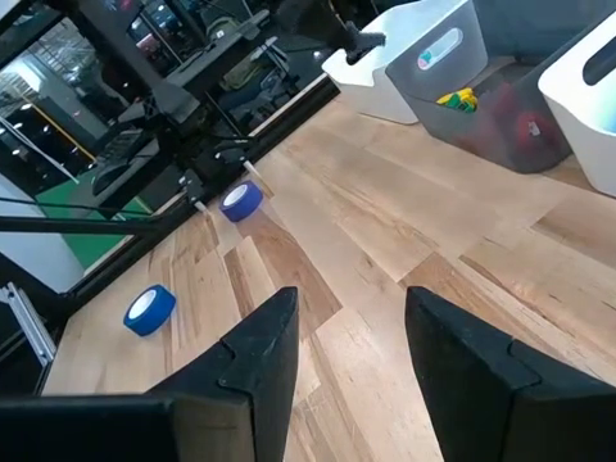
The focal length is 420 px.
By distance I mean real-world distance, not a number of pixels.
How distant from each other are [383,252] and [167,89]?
0.474 m

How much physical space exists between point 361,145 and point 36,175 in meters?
3.784

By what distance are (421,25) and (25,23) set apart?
369.2cm

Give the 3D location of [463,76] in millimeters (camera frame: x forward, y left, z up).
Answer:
(454, -173, 172)

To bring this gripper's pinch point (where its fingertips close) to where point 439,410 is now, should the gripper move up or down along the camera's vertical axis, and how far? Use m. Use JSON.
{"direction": "down", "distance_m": 0.018}

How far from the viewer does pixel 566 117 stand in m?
0.228

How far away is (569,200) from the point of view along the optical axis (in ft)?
0.888

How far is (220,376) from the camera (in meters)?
0.062

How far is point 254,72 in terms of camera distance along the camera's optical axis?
3.366 metres

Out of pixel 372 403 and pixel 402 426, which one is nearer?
pixel 402 426

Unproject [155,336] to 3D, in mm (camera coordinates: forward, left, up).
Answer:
(487, 178, -124)

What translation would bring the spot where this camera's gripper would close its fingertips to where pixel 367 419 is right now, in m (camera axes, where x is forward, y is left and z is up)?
(0.137, -0.023, -0.094)

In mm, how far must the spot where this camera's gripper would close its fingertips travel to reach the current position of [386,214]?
284

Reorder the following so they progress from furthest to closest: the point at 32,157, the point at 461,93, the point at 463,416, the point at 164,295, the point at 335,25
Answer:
the point at 32,157 → the point at 164,295 → the point at 335,25 → the point at 461,93 → the point at 463,416

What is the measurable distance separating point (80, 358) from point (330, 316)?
0.422m

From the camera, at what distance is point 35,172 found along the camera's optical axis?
346.8 cm

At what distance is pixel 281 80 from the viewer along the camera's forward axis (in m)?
3.424

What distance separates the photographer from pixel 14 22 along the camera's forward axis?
311.4cm

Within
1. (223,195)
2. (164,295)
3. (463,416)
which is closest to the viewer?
(463,416)

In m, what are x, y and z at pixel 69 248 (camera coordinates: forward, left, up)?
(3.486, 1.996, -0.145)

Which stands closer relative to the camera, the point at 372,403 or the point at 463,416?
the point at 463,416

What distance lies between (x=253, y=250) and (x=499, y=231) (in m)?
0.287

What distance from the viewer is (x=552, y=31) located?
37.1 centimetres

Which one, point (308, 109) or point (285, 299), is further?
point (308, 109)

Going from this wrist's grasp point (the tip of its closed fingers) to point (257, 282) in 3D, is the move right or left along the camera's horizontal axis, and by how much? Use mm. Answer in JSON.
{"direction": "left", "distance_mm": 66}

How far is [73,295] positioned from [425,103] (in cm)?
67.1

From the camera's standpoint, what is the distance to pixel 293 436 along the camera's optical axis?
0.269 metres
